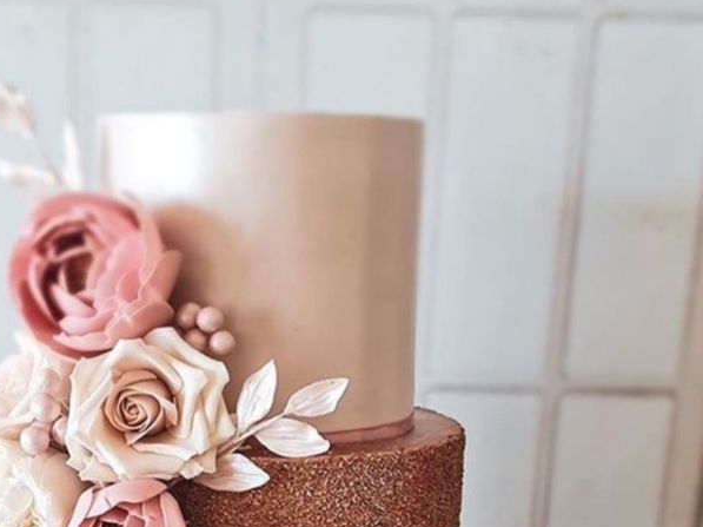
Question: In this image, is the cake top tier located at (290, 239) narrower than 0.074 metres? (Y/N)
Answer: N

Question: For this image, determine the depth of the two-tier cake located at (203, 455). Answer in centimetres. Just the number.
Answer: 84.0

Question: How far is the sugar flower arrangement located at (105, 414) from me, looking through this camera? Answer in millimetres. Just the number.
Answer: 829

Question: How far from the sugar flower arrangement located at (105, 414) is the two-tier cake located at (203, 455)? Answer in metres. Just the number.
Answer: 0.052

